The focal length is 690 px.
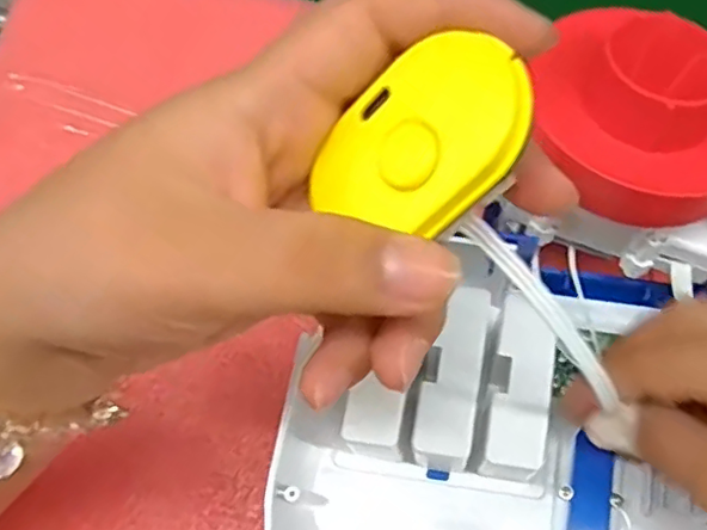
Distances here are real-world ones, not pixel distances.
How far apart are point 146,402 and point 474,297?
0.15 meters

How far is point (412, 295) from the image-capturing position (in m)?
0.13

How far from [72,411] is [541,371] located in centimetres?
14.3

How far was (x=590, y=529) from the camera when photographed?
0.24 meters

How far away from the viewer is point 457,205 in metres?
0.14

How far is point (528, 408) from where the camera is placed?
221 mm

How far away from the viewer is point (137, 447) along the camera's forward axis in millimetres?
299

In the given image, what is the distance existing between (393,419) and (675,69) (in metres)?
0.15

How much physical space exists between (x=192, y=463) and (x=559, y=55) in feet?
0.70

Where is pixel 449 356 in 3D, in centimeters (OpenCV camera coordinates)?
(3.3, 3.1, 23.0)

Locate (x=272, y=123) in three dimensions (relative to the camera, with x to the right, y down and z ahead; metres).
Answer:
(-0.016, -0.029, 0.147)

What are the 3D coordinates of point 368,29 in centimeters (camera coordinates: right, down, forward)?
(0.4, -4.9, 14.9)

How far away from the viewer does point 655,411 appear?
0.21 metres

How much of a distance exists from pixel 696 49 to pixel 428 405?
146 millimetres

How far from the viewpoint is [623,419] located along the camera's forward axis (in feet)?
0.72

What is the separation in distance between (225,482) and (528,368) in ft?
0.45

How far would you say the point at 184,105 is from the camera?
0.489 feet

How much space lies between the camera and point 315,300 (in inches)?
5.13
